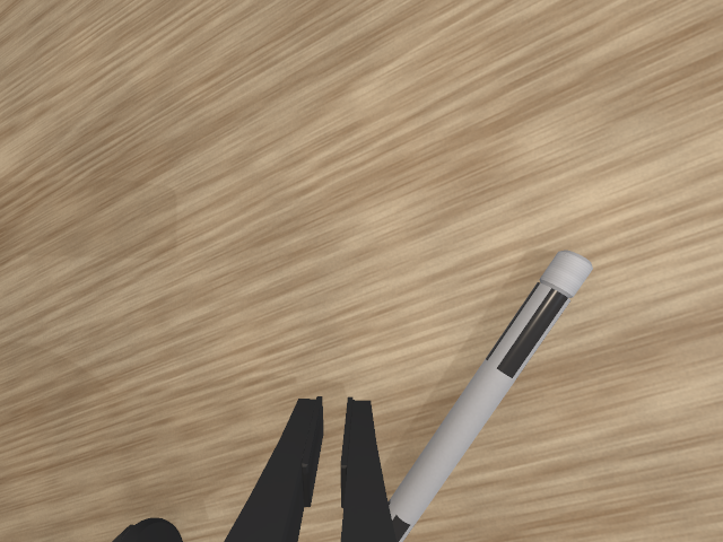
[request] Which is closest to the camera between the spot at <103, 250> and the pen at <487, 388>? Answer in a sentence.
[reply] Between the spot at <103, 250> and the pen at <487, 388>, the lens is nearest to the pen at <487, 388>.
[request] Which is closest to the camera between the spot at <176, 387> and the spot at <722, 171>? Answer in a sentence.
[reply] Between the spot at <176, 387> and the spot at <722, 171>, the lens is nearest to the spot at <722, 171>.
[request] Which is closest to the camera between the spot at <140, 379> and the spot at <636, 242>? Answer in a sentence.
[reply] Between the spot at <140, 379> and the spot at <636, 242>, the lens is nearest to the spot at <636, 242>.
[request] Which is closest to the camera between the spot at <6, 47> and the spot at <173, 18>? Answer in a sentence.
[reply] Between the spot at <6, 47> and the spot at <173, 18>, the lens is nearest to the spot at <173, 18>.
